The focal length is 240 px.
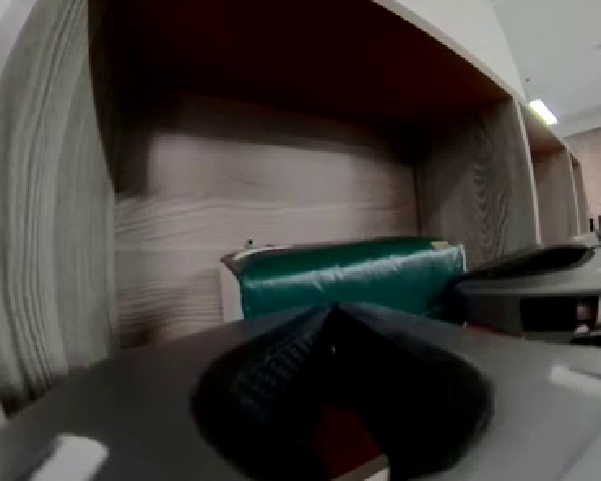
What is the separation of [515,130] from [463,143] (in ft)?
0.184

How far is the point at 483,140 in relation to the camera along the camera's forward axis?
18.5 cm

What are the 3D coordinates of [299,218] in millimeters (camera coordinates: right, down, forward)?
(-1, -19, 215)

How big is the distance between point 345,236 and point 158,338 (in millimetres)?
178

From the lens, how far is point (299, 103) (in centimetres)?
19.4

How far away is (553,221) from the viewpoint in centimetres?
31.9

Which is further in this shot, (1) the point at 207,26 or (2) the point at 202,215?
(2) the point at 202,215

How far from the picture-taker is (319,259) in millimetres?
126

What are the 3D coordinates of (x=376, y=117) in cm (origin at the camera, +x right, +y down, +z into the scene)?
(7.6, -12.3, 21.8)

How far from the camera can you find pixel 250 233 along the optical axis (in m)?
0.198

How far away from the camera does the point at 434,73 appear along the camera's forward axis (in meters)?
0.134

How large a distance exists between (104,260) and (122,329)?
2.17 inches

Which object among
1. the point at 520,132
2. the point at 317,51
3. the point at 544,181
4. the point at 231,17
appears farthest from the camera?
the point at 544,181

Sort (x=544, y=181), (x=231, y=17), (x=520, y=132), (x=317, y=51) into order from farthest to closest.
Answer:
(x=544, y=181) → (x=520, y=132) → (x=317, y=51) → (x=231, y=17)

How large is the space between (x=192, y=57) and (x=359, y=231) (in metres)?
0.206

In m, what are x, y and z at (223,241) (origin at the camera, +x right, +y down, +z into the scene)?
(-0.060, 0.002, 0.190)

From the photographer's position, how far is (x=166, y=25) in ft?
0.307

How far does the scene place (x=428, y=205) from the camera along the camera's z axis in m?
0.261

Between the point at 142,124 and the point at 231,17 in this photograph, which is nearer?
the point at 231,17

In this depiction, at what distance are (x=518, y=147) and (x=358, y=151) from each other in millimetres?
157

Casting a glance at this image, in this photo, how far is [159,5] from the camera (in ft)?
0.259

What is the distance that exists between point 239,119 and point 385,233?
0.186 metres
